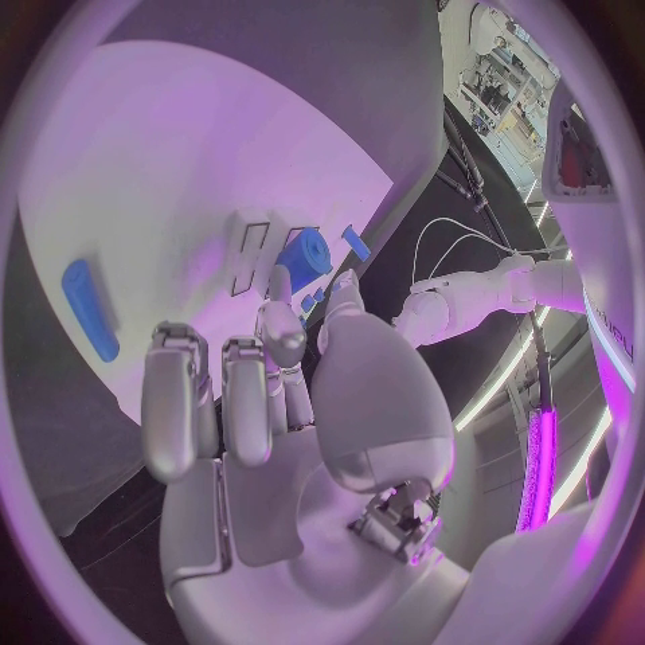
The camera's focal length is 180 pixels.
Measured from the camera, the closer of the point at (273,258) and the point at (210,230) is the point at (210,230).
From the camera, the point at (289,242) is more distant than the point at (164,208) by 7.0 cm.
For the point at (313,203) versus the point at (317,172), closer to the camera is the point at (317,172).
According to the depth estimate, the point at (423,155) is 27.6 cm from the camera.
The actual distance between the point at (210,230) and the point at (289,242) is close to 5.8 cm.
